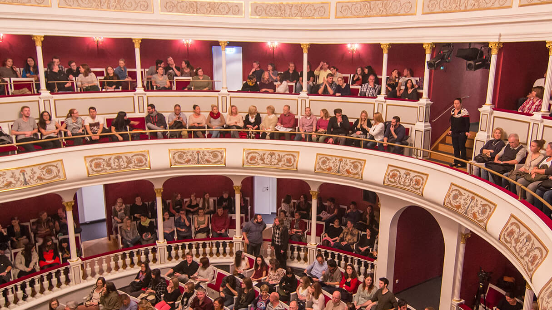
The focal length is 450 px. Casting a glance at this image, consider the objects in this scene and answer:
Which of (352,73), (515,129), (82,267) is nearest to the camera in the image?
(515,129)

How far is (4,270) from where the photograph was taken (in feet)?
35.2

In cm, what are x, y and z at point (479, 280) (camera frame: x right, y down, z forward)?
(451, 277, 964)

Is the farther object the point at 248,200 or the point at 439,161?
the point at 248,200

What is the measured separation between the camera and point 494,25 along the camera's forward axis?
953cm

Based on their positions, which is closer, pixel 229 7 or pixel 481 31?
pixel 481 31

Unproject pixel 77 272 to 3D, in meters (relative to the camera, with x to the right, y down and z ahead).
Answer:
(-4.78, 2.86, 11.33)

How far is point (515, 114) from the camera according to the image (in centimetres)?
904

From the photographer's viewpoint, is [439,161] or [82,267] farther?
[82,267]

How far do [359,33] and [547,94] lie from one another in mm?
5310

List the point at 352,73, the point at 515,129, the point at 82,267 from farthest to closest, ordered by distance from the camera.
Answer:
the point at 352,73 → the point at 82,267 → the point at 515,129

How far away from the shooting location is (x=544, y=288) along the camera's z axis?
16.7ft

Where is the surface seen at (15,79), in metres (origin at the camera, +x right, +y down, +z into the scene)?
(-6.66, -1.94, 12.10)

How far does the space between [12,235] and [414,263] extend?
10515mm

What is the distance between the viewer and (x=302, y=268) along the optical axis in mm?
12197

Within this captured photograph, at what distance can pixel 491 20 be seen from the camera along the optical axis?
9449mm

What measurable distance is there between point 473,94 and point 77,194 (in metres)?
12.6

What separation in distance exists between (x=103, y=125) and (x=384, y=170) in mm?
6956

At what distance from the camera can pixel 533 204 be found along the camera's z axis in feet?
20.7

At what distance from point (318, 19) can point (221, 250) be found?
22.9 feet

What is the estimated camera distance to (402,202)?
10.5 m

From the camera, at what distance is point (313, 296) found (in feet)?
29.2

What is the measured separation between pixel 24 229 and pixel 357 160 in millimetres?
9245
